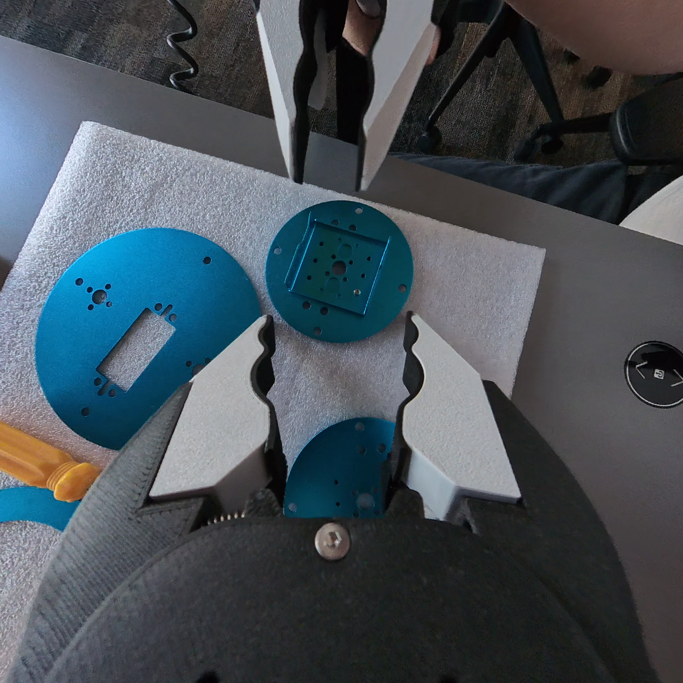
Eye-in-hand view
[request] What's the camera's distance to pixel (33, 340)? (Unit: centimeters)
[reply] 15.5
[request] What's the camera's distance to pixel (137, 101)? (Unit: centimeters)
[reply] 17.9
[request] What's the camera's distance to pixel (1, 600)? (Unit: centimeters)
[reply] 13.7
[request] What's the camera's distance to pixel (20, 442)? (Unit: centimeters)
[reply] 13.6
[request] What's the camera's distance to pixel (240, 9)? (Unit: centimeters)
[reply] 102.0
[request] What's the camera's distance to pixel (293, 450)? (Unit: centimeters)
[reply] 14.7
